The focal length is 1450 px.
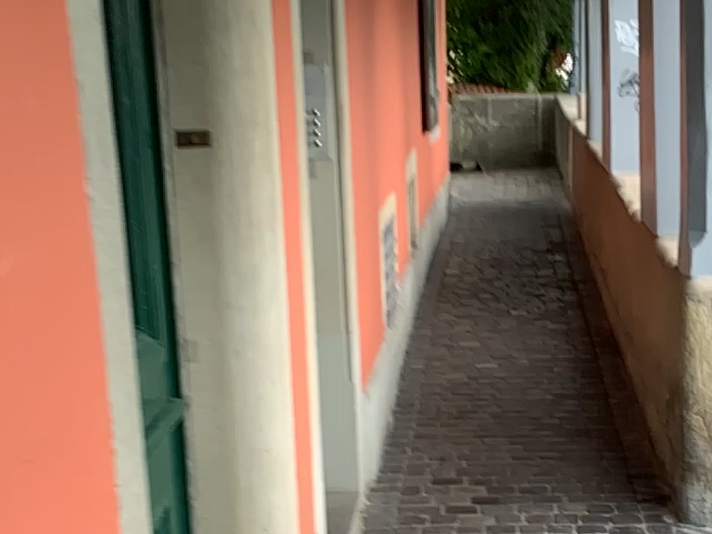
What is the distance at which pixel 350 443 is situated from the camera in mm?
4623

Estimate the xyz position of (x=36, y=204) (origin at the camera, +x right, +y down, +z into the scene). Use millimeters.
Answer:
(-279, -54, 1306)

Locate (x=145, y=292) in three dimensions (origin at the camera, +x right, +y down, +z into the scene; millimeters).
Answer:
(-258, 33, 1812)

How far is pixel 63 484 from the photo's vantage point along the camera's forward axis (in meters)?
1.34

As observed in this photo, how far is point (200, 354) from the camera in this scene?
2.87m

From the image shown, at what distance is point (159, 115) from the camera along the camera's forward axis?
250 centimetres

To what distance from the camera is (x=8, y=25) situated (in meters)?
1.27

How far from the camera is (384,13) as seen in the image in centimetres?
504

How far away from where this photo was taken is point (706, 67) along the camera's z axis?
4186 mm

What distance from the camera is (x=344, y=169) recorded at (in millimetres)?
4337

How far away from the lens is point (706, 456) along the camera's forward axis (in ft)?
14.2
